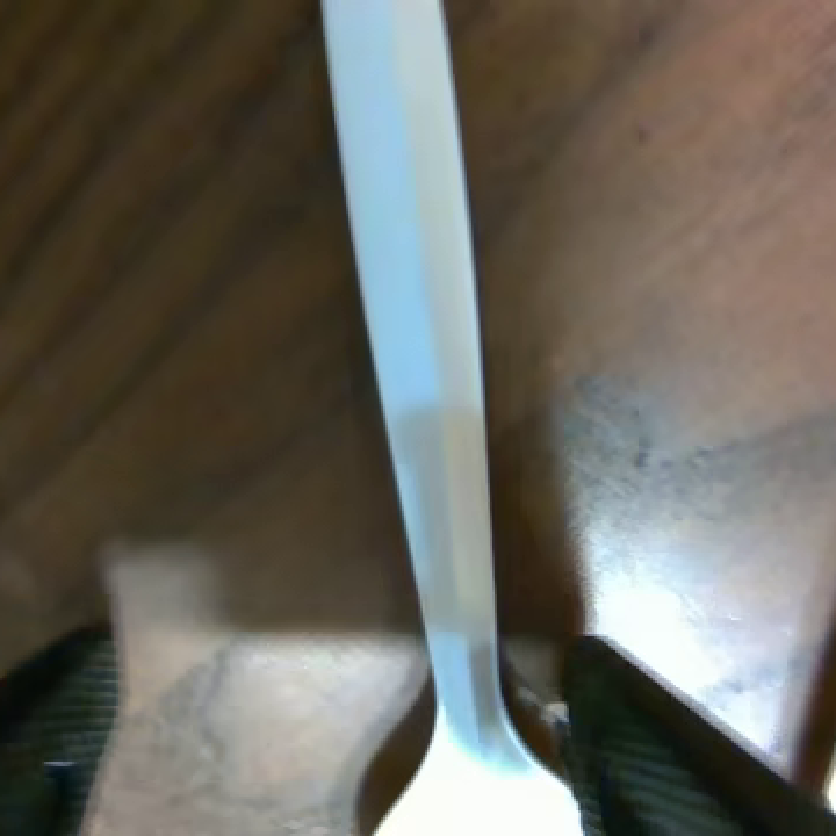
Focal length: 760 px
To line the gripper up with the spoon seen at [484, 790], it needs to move 0.020 m right.
